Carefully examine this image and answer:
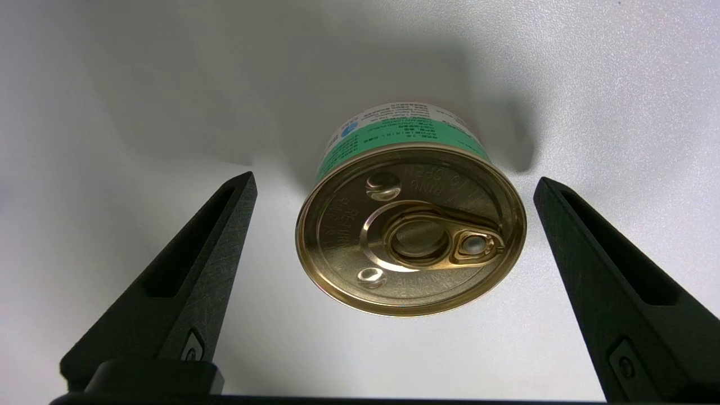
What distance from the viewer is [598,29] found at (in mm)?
109

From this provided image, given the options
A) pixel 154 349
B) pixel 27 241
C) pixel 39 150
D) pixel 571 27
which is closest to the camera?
pixel 154 349

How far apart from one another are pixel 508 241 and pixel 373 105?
6.1 cm

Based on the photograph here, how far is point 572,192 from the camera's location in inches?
4.53

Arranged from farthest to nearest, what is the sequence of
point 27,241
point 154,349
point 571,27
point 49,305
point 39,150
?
point 49,305
point 27,241
point 39,150
point 571,27
point 154,349

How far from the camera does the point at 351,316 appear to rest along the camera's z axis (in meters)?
0.186

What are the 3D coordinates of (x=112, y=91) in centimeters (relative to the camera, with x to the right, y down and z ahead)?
(-8.2, -3.8, 11.9)

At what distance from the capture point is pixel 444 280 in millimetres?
118

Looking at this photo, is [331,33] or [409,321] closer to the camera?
[331,33]

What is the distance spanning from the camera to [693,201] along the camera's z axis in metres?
0.145

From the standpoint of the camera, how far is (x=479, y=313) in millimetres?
184

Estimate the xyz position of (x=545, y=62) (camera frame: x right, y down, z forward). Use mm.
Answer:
(57, -46, 114)

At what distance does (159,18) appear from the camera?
0.107 meters

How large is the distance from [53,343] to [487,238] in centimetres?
23.5

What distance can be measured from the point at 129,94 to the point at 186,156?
0.086ft

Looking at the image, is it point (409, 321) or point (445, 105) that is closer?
point (445, 105)

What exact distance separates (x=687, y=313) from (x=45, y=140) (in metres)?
0.193

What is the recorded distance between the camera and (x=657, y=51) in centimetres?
11.3

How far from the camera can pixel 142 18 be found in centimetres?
10.7

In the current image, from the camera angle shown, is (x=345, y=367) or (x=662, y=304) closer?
(x=662, y=304)

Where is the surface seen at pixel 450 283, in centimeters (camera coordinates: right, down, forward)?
(2.8, 2.5, 11.9)

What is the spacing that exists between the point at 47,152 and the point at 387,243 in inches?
5.03
